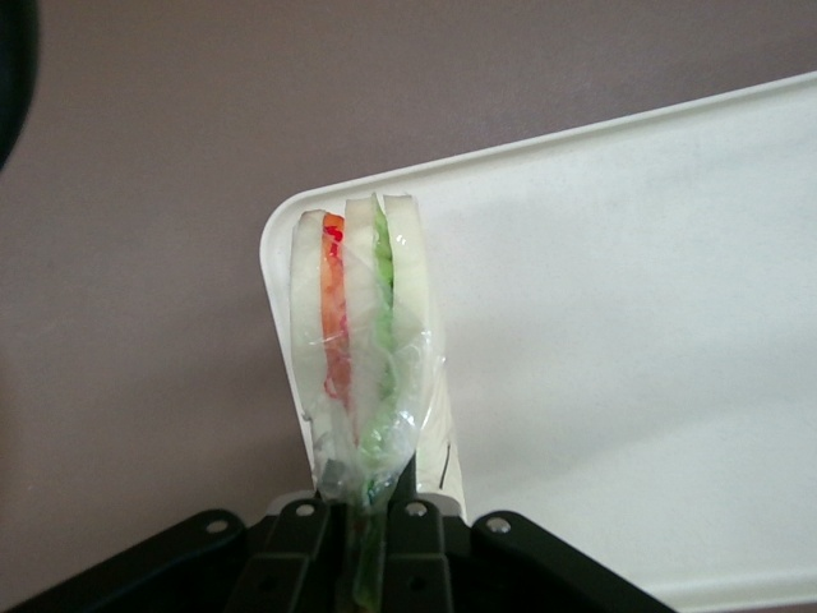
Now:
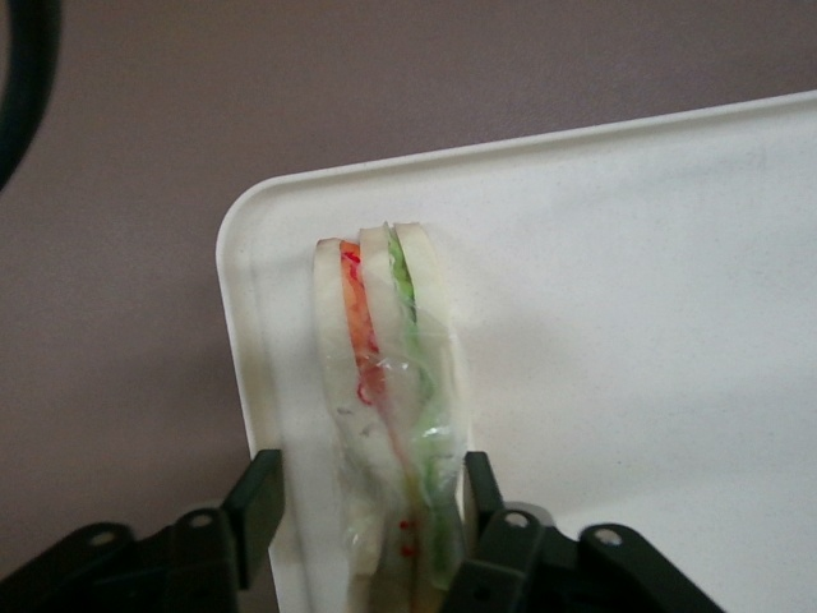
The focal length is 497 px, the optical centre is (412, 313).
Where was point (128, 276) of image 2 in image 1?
[188, 279]
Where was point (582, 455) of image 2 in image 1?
[566, 399]
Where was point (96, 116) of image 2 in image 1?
[154, 152]
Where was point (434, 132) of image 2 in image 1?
[428, 145]
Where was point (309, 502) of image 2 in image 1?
hidden
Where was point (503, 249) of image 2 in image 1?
[491, 236]
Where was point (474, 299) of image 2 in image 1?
[469, 279]
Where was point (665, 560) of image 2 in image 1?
on the gripper
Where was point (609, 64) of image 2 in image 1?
[566, 80]
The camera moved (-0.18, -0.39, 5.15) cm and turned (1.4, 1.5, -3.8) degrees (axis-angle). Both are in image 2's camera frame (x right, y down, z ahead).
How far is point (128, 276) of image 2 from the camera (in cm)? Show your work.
In image 1: (188, 279)
Lens distortion: small
Corrected for the turn = (188, 279) rotated by (-1.4, -1.5, 3.8) degrees = (175, 275)
Shift in x = 175 − 128 = 47 px
Pixels from centre = 175 − 412 = -237 px
Depth = (focal length × move right − pixels from centre × move ahead) ÷ shift = (497 × (-0.18) − (-237) × 5.15) ÷ 47 = (-89.46 − (-1220.55)) ÷ 47 = 1131.09 ÷ 47 = 24.1 cm
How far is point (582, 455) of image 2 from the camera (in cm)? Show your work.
In image 1: (566, 399)
Lens distortion: small
Corrected for the turn = (566, 399) rotated by (-1.4, -1.5, 3.8) degrees = (546, 420)
Shift in x = 546 − 582 = -36 px
Pixels from centre = 546 − 412 = 134 px
Depth = (focal length × move right − pixels from centre × move ahead) ÷ shift = (497 × (-0.18) − 134 × 5.15) ÷ (-36) = (-89.46 − 690.1) ÷ (-36) = -779.56 ÷ (-36) = 21.7 cm
